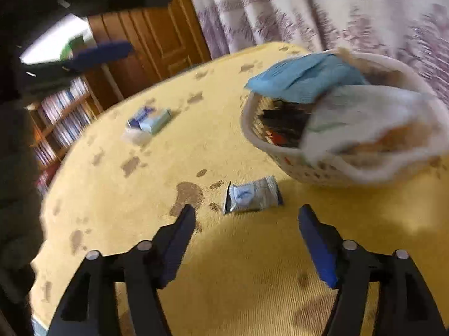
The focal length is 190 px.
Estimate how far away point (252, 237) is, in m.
0.147
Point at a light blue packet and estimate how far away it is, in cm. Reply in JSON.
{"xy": [307, 80], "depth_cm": 13.0}
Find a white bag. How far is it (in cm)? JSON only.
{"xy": [363, 117], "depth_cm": 9.4}
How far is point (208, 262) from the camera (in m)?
0.140
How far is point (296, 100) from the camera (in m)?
0.121
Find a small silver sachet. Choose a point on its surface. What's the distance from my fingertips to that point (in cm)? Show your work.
Where the fingertips would meet: at (247, 211), depth: about 12.9 cm
Small silver sachet: at (252, 194), depth: about 15.9 cm
Ahead = object depth - fingertip depth = 15.9 - 12.9 = 3.0 cm
Right of the fingertips: about 0.5 cm
Down from the fingertips: about -0.7 cm
Total distance = sqrt(ahead^2 + right^2 + down^2) = sqrt(3.0^2 + 0.5^2 + (-0.7)^2) = 3.1 cm
